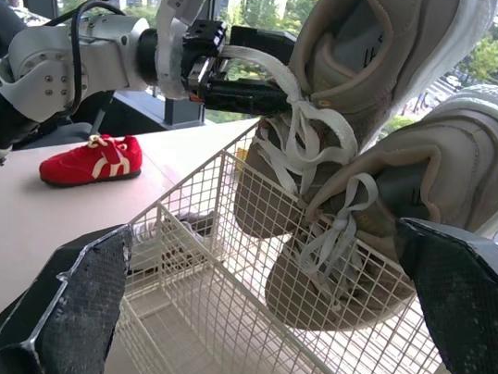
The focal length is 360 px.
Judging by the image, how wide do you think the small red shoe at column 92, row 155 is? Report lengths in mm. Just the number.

66

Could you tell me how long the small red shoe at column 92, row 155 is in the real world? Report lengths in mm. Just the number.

162

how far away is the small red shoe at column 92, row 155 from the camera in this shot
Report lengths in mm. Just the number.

585

